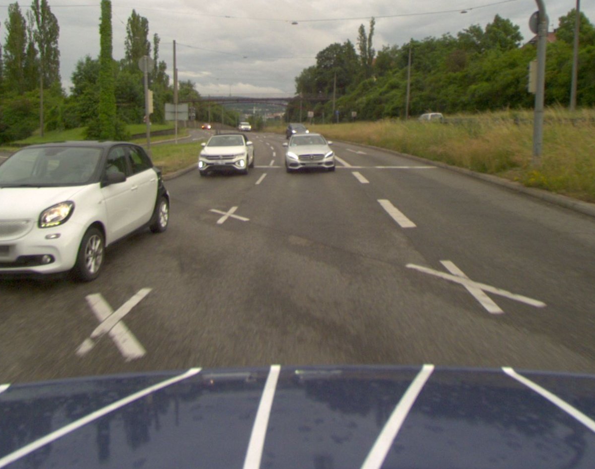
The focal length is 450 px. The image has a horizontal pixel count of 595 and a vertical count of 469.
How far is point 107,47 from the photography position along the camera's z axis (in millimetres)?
31944

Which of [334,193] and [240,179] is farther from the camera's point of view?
[240,179]

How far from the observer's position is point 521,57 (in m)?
50.4

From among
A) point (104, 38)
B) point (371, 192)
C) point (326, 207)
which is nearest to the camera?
point (326, 207)

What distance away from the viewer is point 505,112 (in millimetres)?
40989

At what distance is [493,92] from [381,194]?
43.6 metres

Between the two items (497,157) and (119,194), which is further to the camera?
(497,157)

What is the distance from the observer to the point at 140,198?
20.8 ft

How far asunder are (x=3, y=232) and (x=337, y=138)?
1561 inches

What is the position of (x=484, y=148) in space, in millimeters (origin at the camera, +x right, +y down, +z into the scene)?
(6049, -2828, 14708)

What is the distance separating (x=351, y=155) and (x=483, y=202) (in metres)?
14.9

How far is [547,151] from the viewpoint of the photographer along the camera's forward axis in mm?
12911

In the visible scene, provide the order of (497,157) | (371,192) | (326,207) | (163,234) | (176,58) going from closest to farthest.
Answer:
(163,234) → (326,207) → (371,192) → (497,157) → (176,58)

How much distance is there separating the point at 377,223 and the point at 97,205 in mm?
5151

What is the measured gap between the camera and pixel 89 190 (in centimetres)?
511

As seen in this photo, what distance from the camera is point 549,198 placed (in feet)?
32.2

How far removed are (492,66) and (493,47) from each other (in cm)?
1604

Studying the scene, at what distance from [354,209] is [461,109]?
162 feet

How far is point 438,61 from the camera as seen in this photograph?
7392 centimetres

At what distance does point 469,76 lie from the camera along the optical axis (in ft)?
187

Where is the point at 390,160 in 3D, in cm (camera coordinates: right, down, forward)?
(437, -353, 2142)

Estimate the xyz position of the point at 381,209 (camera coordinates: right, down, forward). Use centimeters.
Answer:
(181, -59, 1011)
